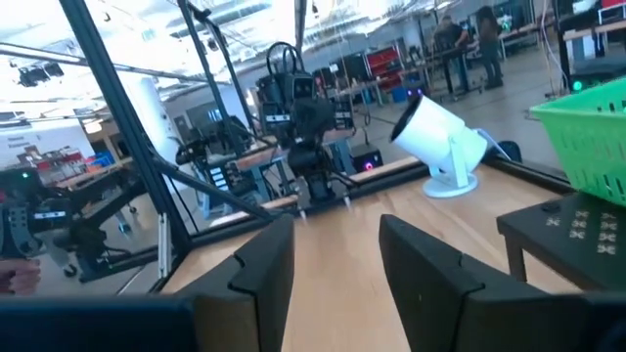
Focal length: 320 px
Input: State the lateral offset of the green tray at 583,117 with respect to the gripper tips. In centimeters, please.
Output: right 13 cm
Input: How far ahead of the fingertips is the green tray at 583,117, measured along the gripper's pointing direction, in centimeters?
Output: around 7 cm
